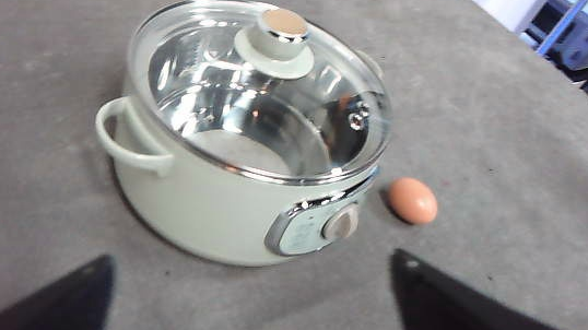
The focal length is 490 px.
Could you work out how far sideways the hand has to go to line up with the lid seen at <214, 90>?
Left by 40 millimetres

How far are you from the pot seen at <248, 142>? Measure from the fingertips.
428 millimetres

Along the line the hand is pointing, how far ahead of the fingertips does the lid seen at <214, 90> lie?
393 millimetres

